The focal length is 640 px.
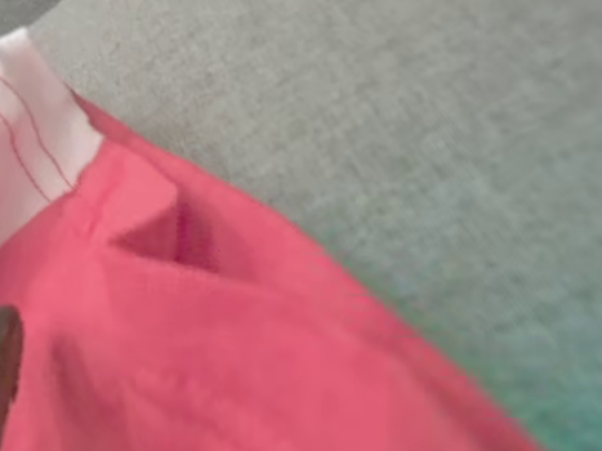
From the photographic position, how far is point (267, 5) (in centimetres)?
13.6

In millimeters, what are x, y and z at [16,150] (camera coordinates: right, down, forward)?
(-57, -16, 122)

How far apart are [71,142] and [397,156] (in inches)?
2.58

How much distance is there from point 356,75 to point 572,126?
0.035 metres

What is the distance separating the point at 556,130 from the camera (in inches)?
3.88

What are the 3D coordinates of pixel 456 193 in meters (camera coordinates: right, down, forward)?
(0.021, -0.004, 0.100)

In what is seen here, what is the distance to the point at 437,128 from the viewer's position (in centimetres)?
10.6

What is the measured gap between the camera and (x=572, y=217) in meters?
0.092

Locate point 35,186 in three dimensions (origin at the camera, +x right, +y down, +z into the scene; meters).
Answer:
(-0.054, -0.009, 0.124)

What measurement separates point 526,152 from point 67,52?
0.383 feet

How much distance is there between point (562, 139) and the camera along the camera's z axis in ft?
0.321

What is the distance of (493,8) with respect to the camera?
112mm

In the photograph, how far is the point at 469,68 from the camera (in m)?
0.108

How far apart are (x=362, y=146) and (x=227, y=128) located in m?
0.027

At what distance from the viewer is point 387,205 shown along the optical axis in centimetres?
10.2

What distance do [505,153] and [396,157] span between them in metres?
0.015

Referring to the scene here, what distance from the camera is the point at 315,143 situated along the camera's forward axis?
11.2 centimetres
